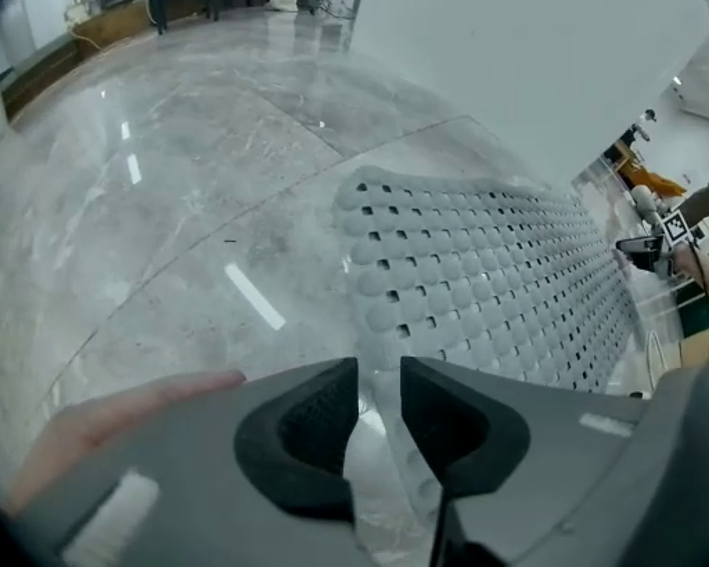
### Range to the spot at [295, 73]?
Roughly 11.3 in.

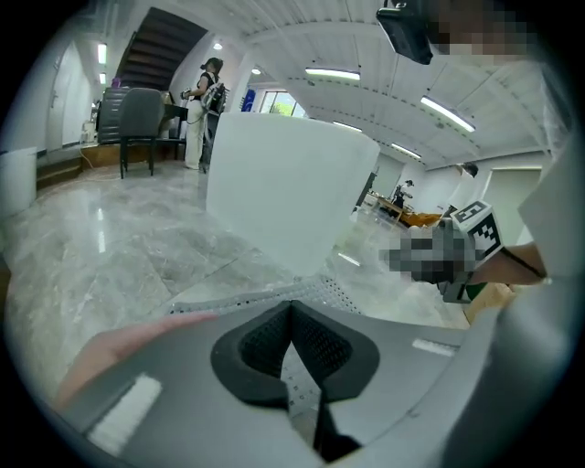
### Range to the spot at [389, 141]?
Roughly 165.5 in.

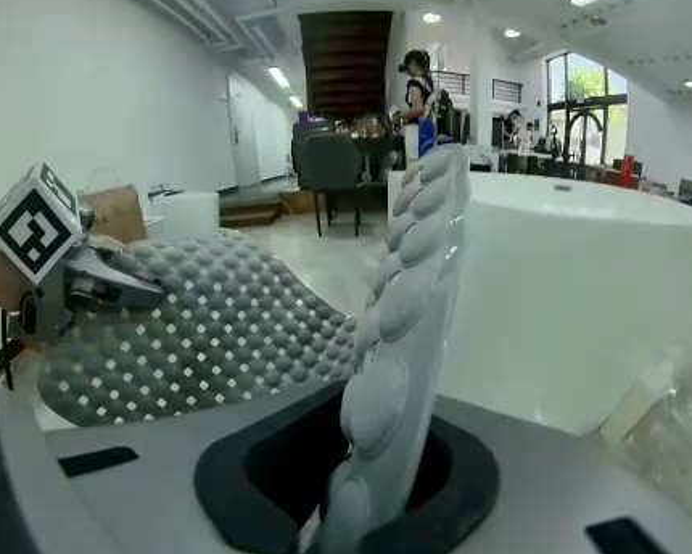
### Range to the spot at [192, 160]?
Roughly 95.9 in.

